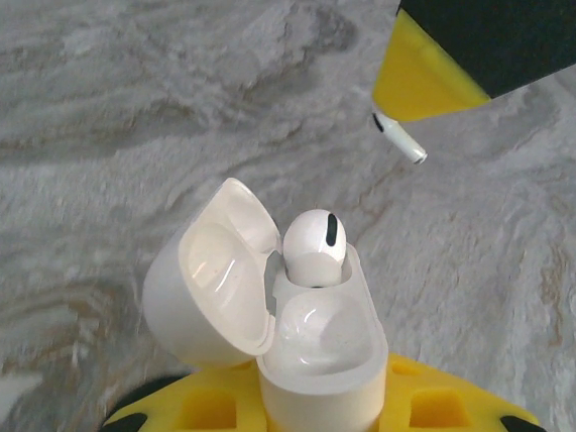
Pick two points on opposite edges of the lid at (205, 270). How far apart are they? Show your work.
True size: about 2.0 cm
Endpoints: (150, 266), (263, 275)
Size in the image = sqrt((263 - 150)^2 + (275 - 266)^2) = 113 px
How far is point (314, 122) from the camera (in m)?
0.295
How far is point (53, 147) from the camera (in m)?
0.237
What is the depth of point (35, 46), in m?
0.304
